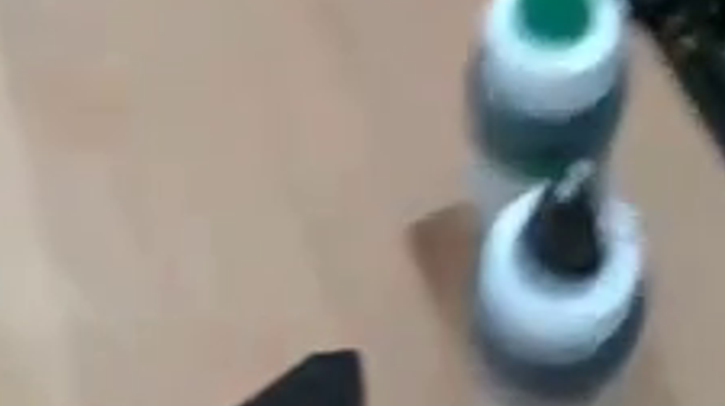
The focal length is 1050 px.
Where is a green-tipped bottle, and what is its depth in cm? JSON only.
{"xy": [552, 37], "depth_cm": 19.2}
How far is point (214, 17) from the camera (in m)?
0.33
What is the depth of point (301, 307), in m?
0.28
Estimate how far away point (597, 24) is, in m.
0.20
